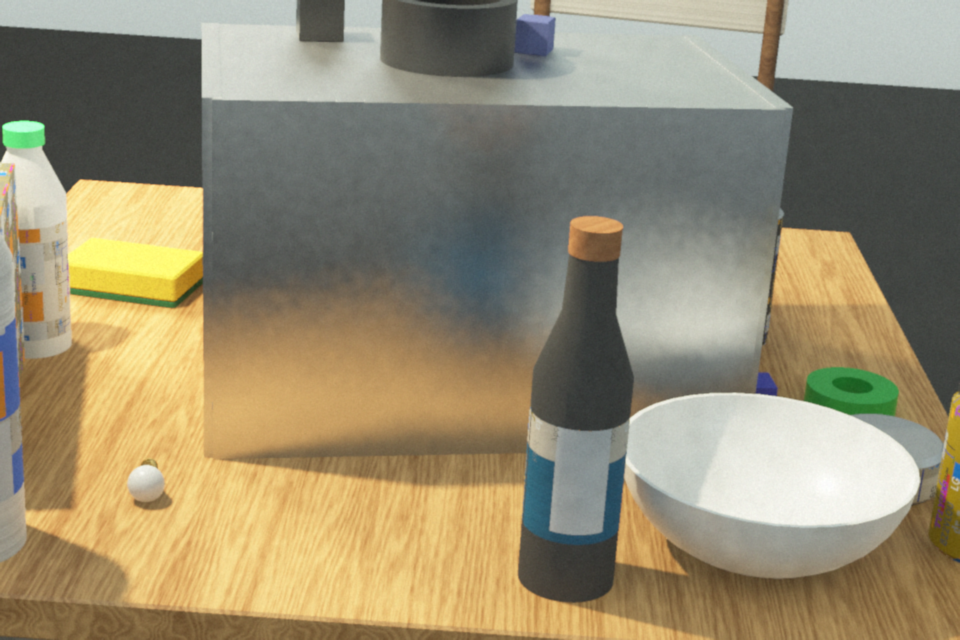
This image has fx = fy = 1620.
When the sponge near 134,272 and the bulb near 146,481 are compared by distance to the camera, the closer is the bulb.
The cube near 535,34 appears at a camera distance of 1210 millimetres.
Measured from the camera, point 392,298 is 1108 millimetres away.
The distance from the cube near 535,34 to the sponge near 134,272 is 416 millimetres.
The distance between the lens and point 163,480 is 1066 millimetres.
